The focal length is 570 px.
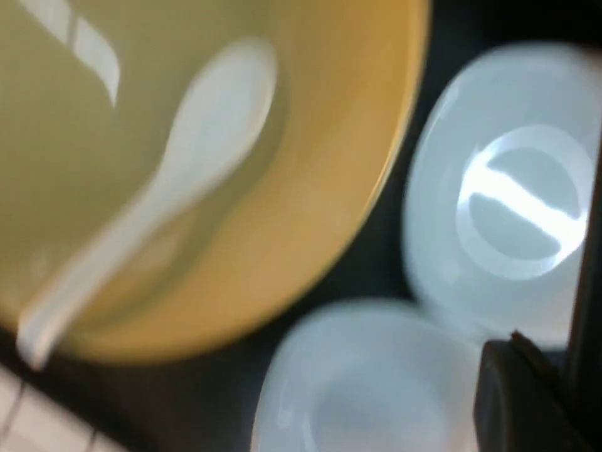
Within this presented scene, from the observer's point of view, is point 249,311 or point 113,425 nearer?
point 249,311

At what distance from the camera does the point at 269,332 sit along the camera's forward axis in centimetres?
31.6

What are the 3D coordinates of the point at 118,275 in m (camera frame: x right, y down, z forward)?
(-0.085, 0.023, 0.270)

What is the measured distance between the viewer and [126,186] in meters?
0.32

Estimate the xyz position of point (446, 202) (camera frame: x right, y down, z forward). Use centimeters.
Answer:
(7.8, -1.3, 30.1)

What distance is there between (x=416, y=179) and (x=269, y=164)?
7.9 centimetres

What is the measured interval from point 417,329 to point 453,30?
0.526ft

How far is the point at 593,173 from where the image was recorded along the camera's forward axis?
0.941ft

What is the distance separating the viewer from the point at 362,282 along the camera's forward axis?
309 millimetres

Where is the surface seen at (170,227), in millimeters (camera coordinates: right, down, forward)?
(-64, 1, 286)

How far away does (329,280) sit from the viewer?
31.2 cm

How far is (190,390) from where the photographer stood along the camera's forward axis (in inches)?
12.67

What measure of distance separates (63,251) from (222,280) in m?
0.09

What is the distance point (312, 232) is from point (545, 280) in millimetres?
137

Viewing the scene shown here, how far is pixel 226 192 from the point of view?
29.4 centimetres

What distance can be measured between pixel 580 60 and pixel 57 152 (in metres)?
0.27

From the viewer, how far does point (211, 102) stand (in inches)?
11.56

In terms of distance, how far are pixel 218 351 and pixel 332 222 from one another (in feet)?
0.40

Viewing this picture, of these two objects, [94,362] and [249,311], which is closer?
[249,311]

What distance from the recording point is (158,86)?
31.4 cm
